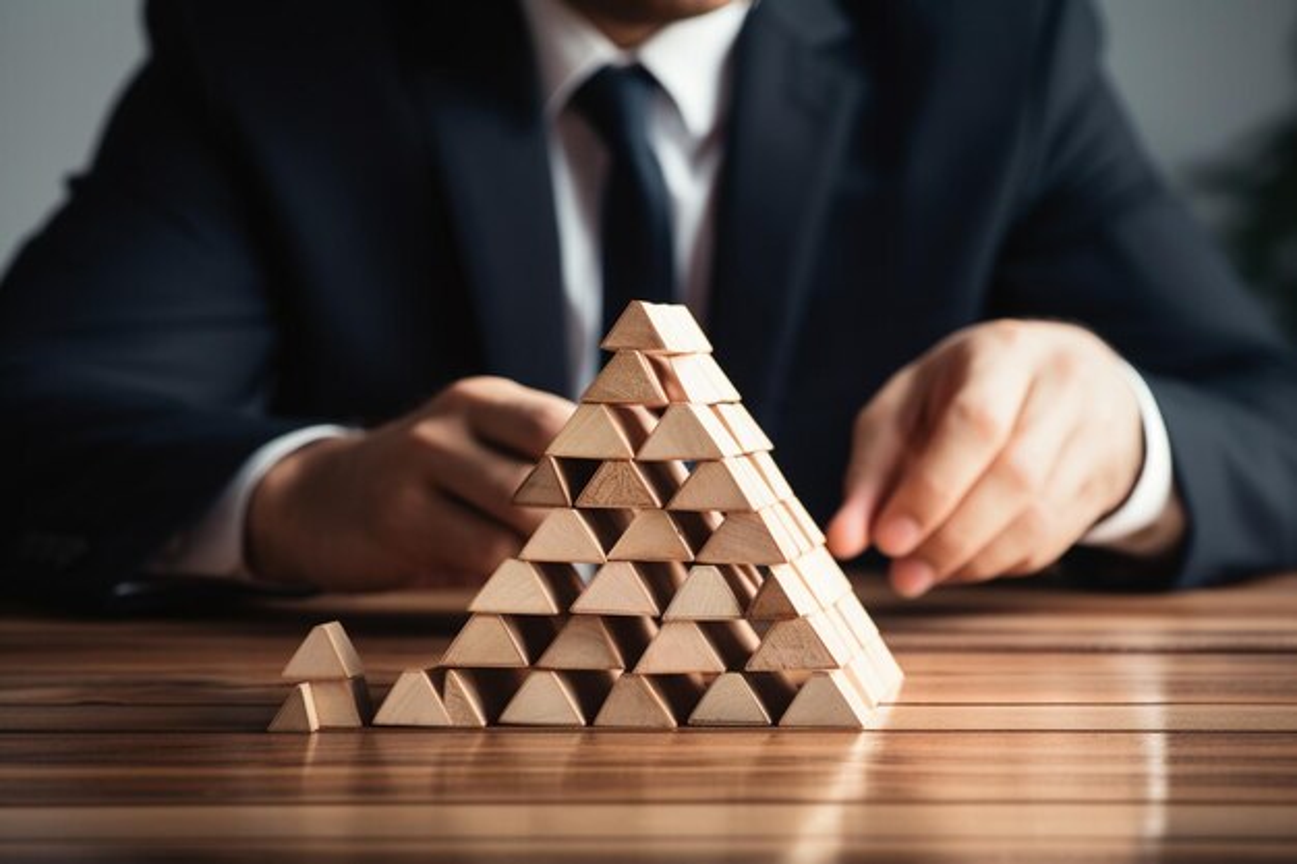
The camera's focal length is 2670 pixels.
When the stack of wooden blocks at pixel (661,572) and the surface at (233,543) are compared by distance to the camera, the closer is the stack of wooden blocks at pixel (661,572).
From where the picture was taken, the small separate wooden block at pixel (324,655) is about 4.0 feet away.
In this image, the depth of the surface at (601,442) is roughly 3.9 feet.
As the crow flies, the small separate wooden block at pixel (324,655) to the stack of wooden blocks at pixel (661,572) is 0.5 feet.
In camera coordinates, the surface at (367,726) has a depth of 4.0 feet.
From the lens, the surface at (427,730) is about 4.0 feet away.
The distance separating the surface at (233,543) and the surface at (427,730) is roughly 1.7 feet.
